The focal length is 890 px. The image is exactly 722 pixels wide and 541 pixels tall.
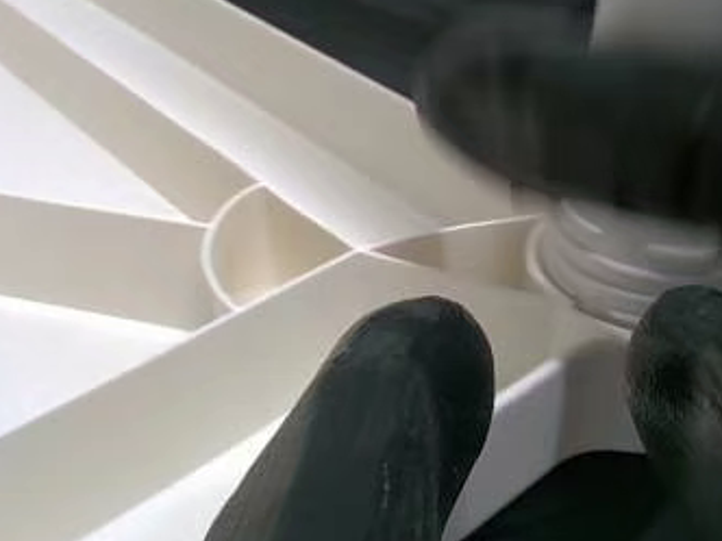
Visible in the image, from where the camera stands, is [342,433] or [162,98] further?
[162,98]

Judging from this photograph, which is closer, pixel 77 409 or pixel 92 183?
pixel 77 409

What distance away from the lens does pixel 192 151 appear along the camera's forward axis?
0.22m

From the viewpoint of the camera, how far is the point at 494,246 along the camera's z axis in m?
0.16

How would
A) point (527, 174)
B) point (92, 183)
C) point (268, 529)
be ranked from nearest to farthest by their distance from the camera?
point (268, 529), point (527, 174), point (92, 183)

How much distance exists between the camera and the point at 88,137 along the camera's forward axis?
257 millimetres

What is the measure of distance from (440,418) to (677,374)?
23 mm

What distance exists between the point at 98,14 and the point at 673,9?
0.778 ft

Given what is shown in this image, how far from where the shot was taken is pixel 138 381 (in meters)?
0.14

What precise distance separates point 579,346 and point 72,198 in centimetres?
14.0

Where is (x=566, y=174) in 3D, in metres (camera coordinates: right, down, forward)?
(0.029, -0.014, 0.122)

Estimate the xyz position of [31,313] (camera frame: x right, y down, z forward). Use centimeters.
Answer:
(-6.9, 0.9, 19.7)

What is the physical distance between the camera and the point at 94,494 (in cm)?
14.1

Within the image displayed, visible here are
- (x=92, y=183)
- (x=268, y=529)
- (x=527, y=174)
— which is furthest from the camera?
(x=92, y=183)

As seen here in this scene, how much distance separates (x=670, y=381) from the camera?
0.08m

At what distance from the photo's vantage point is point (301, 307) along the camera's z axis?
151mm

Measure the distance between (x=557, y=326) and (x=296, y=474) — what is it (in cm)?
9.2

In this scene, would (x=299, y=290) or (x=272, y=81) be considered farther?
(x=272, y=81)

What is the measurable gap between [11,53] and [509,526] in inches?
8.79

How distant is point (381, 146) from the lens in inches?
8.42

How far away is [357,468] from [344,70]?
166 mm

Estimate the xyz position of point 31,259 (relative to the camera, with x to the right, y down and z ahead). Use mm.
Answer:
(-68, -2, 193)

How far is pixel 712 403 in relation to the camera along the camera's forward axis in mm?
71
